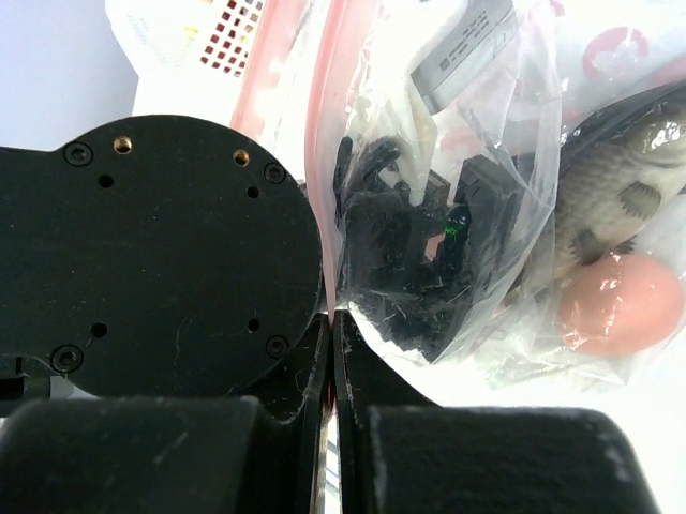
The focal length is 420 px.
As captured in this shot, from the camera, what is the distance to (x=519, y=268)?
0.737ft

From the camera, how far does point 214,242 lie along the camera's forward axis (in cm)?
10.7

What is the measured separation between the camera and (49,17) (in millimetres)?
626

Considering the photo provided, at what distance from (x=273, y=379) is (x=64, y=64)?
784 millimetres

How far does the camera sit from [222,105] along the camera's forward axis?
0.46m

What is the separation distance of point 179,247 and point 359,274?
0.08m

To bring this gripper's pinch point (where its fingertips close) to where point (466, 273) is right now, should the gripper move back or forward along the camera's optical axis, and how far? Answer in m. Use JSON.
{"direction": "forward", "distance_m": 0.039}

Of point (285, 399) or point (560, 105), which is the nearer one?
point (285, 399)

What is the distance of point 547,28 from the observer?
9.68 inches

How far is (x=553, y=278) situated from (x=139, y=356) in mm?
222

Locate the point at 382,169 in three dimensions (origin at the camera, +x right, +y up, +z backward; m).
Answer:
(0.016, 0.038, -0.176)

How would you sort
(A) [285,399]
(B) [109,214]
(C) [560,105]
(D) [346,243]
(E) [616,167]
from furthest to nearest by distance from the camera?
(C) [560,105], (E) [616,167], (D) [346,243], (B) [109,214], (A) [285,399]

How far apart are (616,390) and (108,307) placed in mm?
255

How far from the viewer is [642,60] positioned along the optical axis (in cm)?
23.0

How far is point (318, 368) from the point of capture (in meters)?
0.09

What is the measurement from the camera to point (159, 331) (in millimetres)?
100

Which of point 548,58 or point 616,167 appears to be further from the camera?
point 548,58

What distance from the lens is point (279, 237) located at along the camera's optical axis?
4.41 inches

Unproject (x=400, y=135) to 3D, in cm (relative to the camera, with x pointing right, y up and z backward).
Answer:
(2.5, 5.5, -18.4)

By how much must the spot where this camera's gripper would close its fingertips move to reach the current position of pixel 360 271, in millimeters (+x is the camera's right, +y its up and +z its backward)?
(11, 16, -23)

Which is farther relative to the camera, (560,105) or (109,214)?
(560,105)

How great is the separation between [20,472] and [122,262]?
7.7 cm

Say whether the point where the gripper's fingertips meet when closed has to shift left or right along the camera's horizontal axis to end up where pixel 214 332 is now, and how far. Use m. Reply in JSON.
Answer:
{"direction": "left", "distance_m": 0.028}

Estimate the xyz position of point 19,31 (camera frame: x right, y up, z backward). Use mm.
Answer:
(-471, 334, -607)

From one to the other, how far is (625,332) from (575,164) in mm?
93

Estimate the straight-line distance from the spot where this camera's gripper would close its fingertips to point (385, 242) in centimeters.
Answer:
4.4

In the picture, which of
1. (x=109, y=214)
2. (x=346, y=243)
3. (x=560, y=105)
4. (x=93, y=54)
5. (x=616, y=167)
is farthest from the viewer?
(x=93, y=54)
